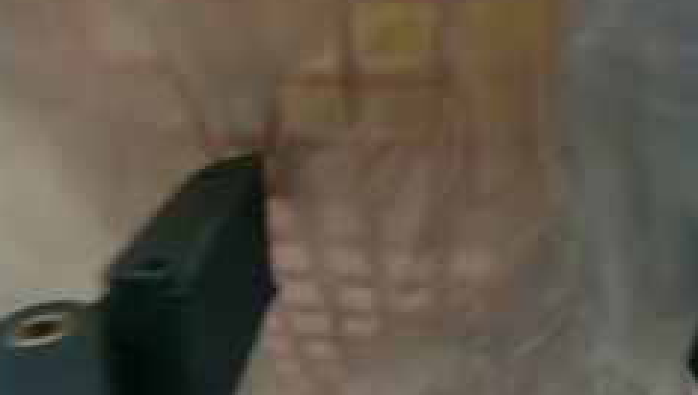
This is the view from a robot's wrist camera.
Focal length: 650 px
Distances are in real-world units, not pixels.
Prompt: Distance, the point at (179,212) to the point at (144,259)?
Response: The distance is about 1.3 centimetres.

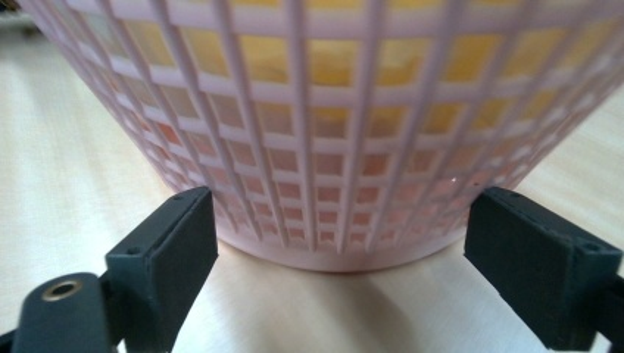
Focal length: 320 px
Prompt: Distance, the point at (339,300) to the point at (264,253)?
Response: The distance is about 3.5 centimetres.

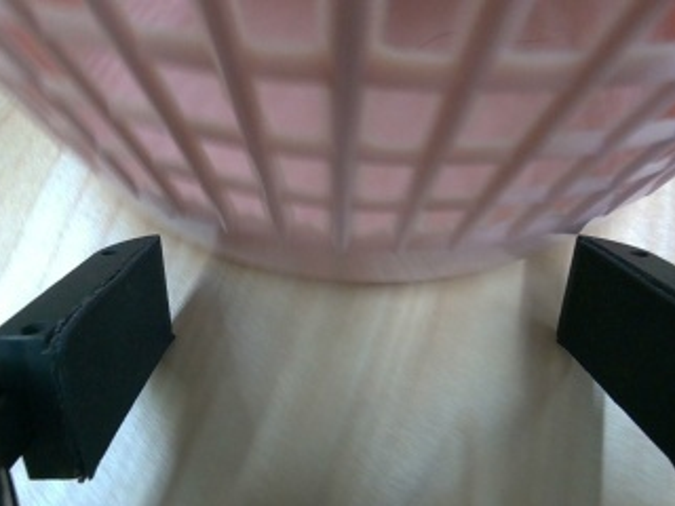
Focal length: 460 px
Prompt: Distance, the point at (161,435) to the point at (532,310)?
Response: The distance is about 8.4 centimetres.

